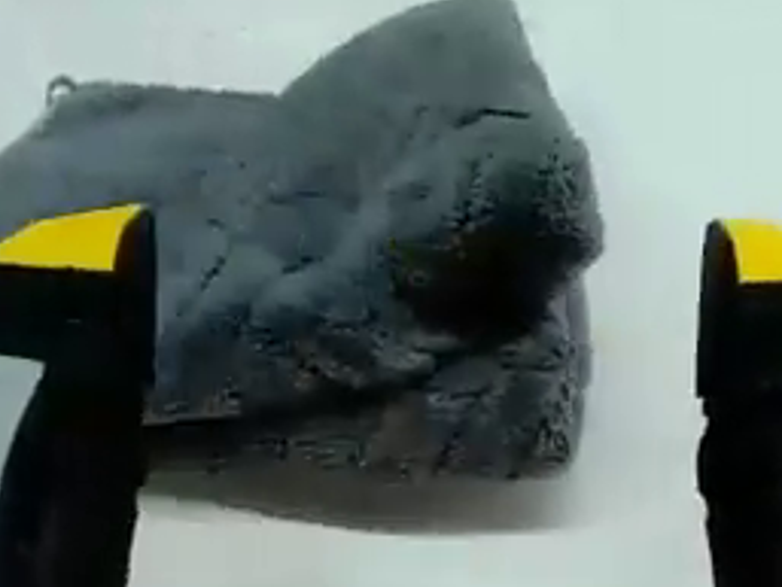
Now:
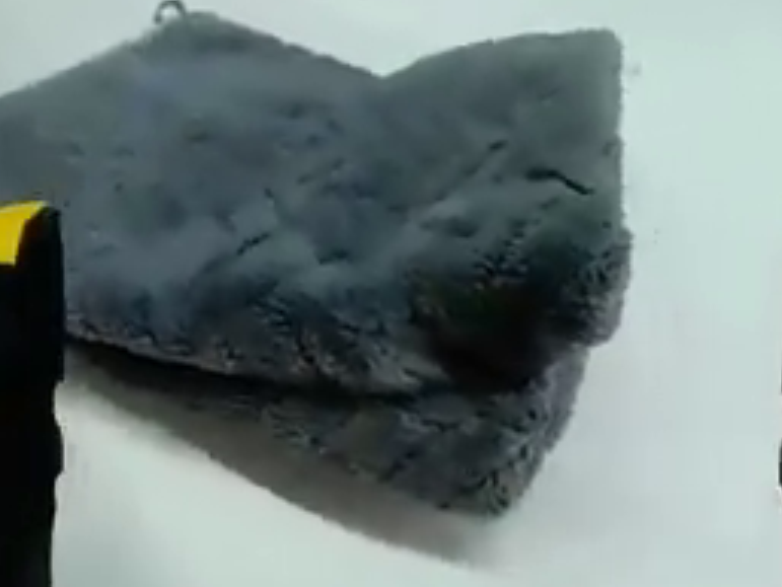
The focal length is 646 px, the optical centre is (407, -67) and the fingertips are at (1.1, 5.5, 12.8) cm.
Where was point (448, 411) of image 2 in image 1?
[473, 376]
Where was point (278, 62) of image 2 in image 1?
[180, 108]
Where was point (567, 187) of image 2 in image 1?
[505, 117]
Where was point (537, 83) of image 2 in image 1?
[438, 40]
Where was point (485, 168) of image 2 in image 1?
[419, 132]
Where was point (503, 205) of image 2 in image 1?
[450, 154]
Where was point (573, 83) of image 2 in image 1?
[474, 28]
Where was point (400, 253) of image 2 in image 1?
[365, 235]
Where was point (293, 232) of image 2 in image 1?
[249, 248]
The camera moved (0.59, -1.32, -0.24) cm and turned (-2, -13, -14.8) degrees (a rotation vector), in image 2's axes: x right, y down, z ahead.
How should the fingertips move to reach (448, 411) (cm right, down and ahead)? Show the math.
In image 1: (473, 376)
Lens distortion: too large to triangulate
Estimated depth: about 11.4 cm
Right of the camera: about 0.9 cm
Down from the camera: about 10.6 cm
Offset = (right, down, depth) - fingertips = (0.9, 10.6, 11.4) - (1.1, 5.5, 12.8) = (-0.2, 5.1, -1.4) cm
Between the fingers? no
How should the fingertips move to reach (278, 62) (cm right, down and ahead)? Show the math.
In image 1: (180, 108)
Lens distortion: too large to triangulate
Estimated depth: about 30.8 cm
Right of the camera: about -6.3 cm
Down from the camera: about 6.3 cm
Offset = (right, down, depth) - fingertips = (-6.3, 6.3, 30.8) - (1.1, 5.5, 12.8) = (-7.4, 0.8, 18.0) cm
Between the fingers? no
